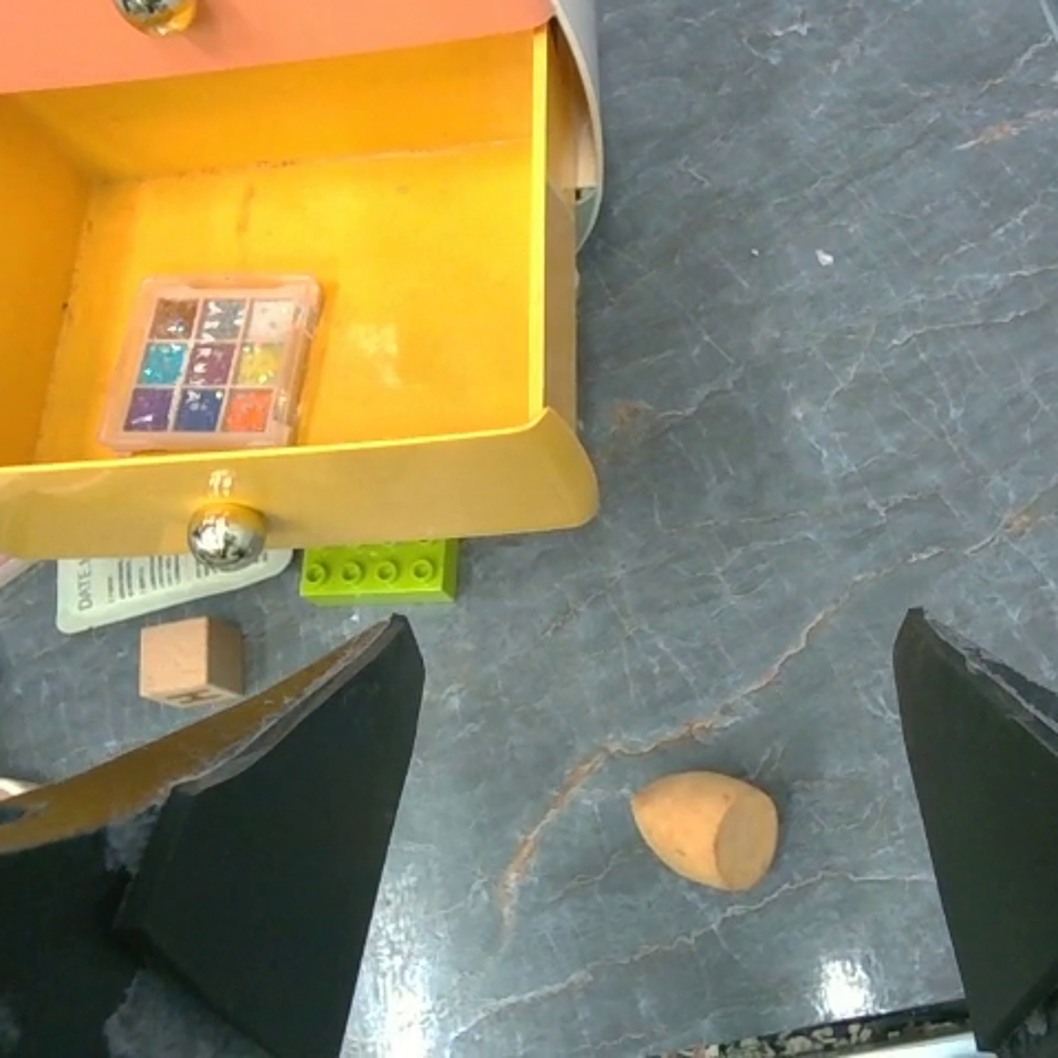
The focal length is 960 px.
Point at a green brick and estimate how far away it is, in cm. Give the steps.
Position in the image: (375, 574)
Edges: (302, 577), (456, 570)
Size in the image = √((456 - 302)² + (577 - 570)²) = 154 px
Real size ≈ 6.8 cm
Distance = focal length · real size / size in the image = 960 · 6.8 / 154 = 42.4 cm
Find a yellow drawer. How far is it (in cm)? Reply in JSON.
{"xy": [369, 170], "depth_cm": 38.1}
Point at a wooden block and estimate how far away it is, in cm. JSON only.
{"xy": [186, 651], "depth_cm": 39.4}
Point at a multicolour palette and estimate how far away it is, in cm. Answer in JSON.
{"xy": [206, 386], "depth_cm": 35.0}
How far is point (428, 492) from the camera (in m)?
0.292
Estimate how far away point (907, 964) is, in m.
0.353
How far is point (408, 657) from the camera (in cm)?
14.1
